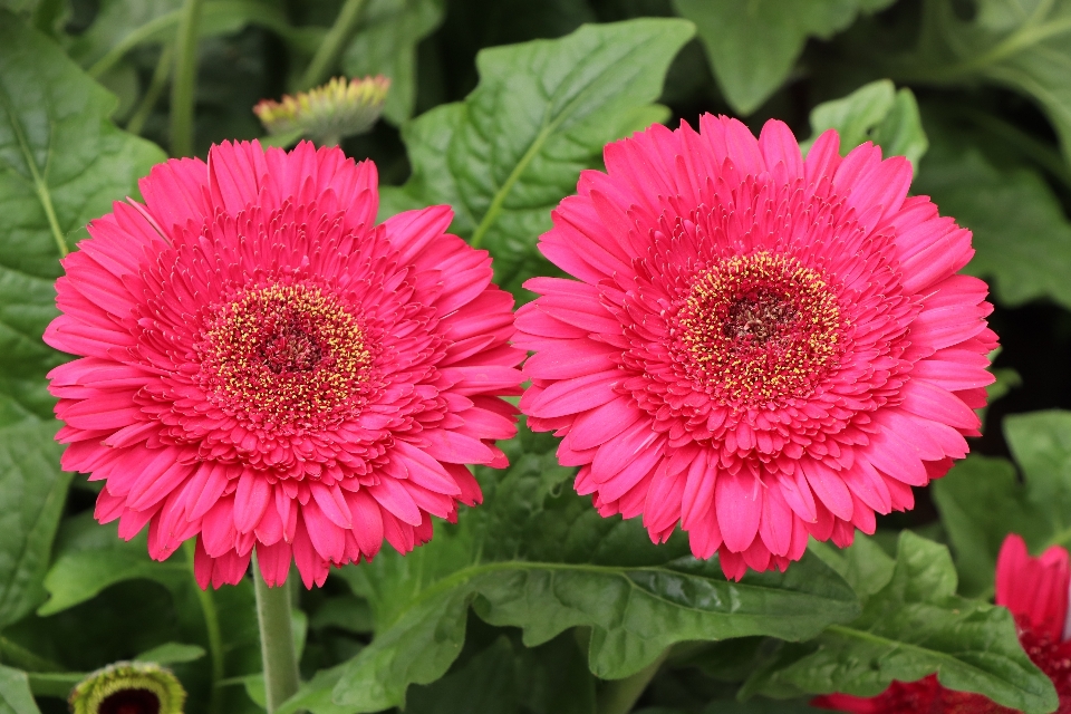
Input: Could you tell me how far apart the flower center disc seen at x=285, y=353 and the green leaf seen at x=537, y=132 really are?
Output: They're about 11.0 cm apart.
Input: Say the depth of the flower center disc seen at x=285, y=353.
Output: It's roughly 32.0 cm from the lens.
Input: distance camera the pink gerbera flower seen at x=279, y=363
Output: The pink gerbera flower seen at x=279, y=363 sits about 32.0 cm away.
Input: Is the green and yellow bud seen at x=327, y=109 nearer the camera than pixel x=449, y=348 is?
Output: no
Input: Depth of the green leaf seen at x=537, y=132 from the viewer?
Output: It's roughly 39.8 cm from the lens.
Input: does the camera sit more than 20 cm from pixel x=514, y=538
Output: yes
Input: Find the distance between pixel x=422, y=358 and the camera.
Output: It's about 30.7 cm away.
